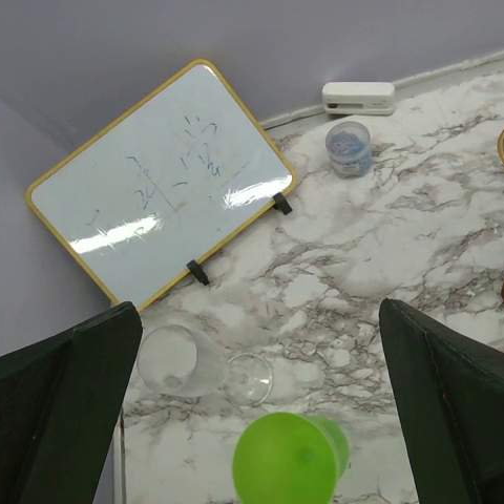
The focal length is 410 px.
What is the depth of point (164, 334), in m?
0.33
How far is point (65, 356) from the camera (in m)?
0.10
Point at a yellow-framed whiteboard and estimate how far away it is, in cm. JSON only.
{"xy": [185, 170], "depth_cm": 54.4}
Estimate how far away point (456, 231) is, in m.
0.52
